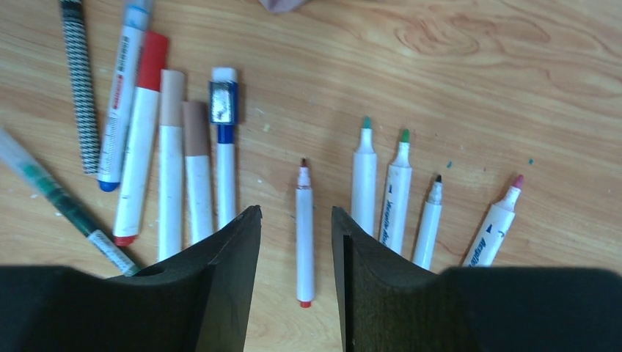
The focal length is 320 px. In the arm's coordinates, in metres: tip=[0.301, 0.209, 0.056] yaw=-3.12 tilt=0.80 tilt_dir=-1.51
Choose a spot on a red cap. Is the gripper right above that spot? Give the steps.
Red cap: at (156, 42)
Going straight down, the gripper lands at: (300, 204)
Error right in the image ~ -0.079 m
Error up in the image ~ 0.090 m
Image right, in the arm's axes = (cos(yaw), sin(yaw)) = (cos(-3.12), sin(-3.12)) = (-1.000, -0.022)
Image up, in the arm's axes = (-sin(yaw), cos(yaw)) = (0.022, -1.000)
Move = error right * image right + error up * image up = -0.079 * (-1.000, -0.022) + 0.090 * (0.022, -1.000) = (0.081, -0.088) m
Target = tip + move = (0.301, 0.209) + (0.081, -0.088) = (0.382, 0.121) m
Length of the move = sqrt(0.081**2 + (-0.088)**2) = 0.120 m
Lined up (within 0.02 m)? 0.120 >= 0.02, so no
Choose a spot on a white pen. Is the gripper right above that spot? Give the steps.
White pen: at (172, 131)
Going straight down, the gripper lands at: (300, 204)
Error right in the image ~ -0.072 m
Error up in the image ~ 0.042 m
Image right, in the arm's axes = (cos(yaw), sin(yaw)) = (cos(-3.12), sin(-3.12)) = (-1.000, -0.022)
Image up, in the arm's axes = (-sin(yaw), cos(yaw)) = (0.022, -1.000)
Move = error right * image right + error up * image up = -0.072 * (-1.000, -0.022) + 0.042 * (0.022, -1.000) = (0.073, -0.040) m
Target = tip + move = (0.301, 0.209) + (0.073, -0.040) = (0.374, 0.169) m
Length of the move = sqrt(0.073**2 + (-0.040)**2) = 0.083 m
Lined up (within 0.02 m)? 0.083 >= 0.02, so no
